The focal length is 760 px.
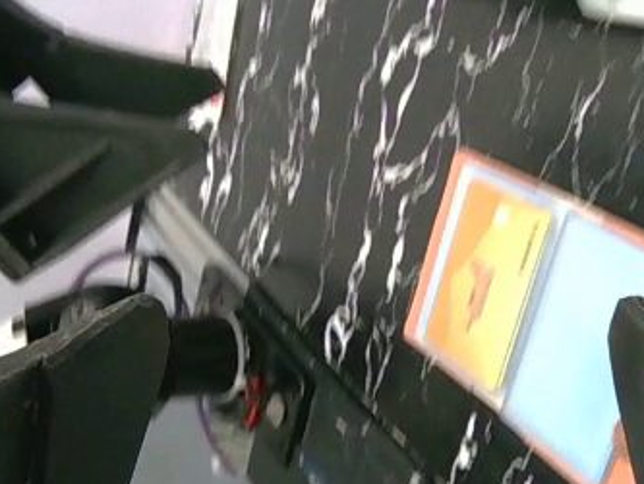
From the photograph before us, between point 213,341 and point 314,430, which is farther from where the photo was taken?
point 213,341

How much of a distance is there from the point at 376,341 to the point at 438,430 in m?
0.07

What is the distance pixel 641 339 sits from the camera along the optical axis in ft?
0.40

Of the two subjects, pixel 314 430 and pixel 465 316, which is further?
pixel 314 430

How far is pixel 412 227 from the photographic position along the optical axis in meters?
0.42

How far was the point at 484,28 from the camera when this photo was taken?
0.37 m

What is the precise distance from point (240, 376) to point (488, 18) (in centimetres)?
31.5

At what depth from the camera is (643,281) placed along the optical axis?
0.27 meters

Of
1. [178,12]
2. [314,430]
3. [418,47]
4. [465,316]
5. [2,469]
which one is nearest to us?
[2,469]

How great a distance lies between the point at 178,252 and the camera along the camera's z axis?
735 mm

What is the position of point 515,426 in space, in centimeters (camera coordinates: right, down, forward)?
(8.5, 8.1, 32.8)

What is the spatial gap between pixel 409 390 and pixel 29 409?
1.071ft

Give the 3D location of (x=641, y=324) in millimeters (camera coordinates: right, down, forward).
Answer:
(54, 14, 123)

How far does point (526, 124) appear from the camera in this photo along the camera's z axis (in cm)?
34.3

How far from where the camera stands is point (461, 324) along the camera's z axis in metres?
0.36

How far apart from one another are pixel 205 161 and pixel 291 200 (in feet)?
0.56

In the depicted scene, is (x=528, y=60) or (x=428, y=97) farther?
(x=428, y=97)

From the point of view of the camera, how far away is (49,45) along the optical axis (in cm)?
36.6

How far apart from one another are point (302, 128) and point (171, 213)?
26.7cm

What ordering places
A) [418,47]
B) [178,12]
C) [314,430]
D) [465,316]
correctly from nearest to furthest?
[465,316] < [418,47] < [314,430] < [178,12]

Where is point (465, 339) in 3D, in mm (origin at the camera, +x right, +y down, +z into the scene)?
(68, 46, 356)

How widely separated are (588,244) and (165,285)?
419 millimetres

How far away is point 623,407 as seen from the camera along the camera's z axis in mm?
133
